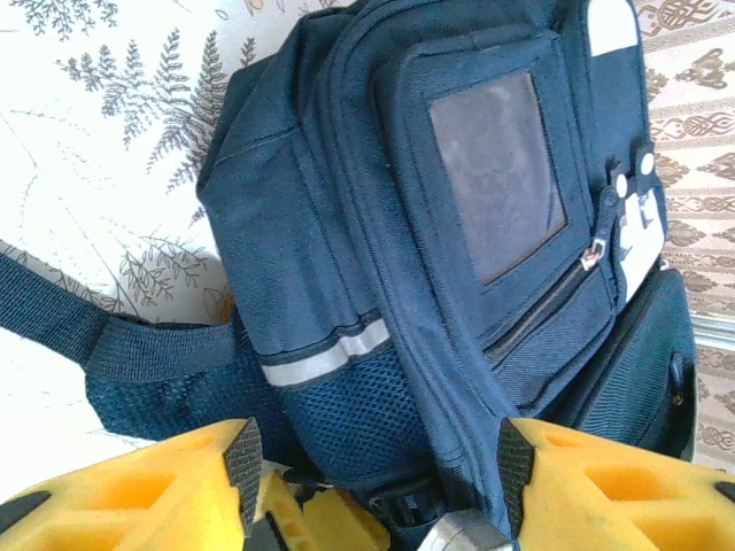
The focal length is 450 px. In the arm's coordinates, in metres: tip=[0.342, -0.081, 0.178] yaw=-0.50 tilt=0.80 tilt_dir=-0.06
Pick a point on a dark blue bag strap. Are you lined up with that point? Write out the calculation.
Dark blue bag strap: pixel (113, 347)
Where the gripper would land if lowered straight down: (166, 329)
Error right in the picture: about -0.019 m
Error up in the picture: about -0.006 m
Picture right, in the arm's axes = (cos(yaw), sin(yaw)) = (cos(-0.50), sin(-0.50)) = (0.878, -0.479)
Picture up, in the arm's axes = (-sin(yaw), cos(yaw)) = (0.479, 0.878)
Move = error right * picture right + error up * picture up = -0.019 * (0.878, -0.479) + (-0.006) * (0.479, 0.878) = (-0.020, 0.004) m
Target = tip + move = (0.342, -0.081) + (-0.020, 0.004) = (0.322, -0.077) m
Length of the move = sqrt((-0.020)^2 + 0.004^2) = 0.02040 m
Lined up (within 0.02 m)? 0.02040 >= 0.02, so no
